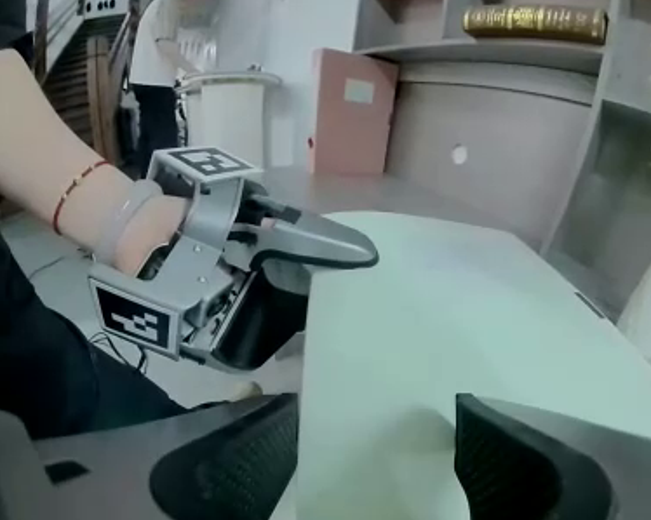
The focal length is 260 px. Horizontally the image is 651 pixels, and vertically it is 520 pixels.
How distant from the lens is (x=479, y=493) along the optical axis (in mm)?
57

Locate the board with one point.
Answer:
[476,329]

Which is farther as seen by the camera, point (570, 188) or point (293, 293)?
point (570, 188)

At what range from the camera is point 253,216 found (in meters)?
0.18

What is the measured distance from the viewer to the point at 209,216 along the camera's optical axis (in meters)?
0.16

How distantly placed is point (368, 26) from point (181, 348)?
837mm

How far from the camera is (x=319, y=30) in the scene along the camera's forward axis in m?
0.96

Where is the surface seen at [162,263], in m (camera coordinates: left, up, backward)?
(0.098, -0.002, -0.151)

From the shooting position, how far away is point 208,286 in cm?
14.5

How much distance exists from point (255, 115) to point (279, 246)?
121.6cm

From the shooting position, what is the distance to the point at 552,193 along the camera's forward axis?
1.259 ft

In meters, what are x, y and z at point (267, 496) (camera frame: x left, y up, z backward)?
(0.022, -0.077, -0.069)

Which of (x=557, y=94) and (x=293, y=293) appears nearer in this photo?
(x=293, y=293)

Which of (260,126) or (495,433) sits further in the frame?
(260,126)

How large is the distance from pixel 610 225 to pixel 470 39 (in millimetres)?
412

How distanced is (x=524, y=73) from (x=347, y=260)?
0.53m

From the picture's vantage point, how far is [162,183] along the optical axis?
0.623ft

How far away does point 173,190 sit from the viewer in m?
0.19
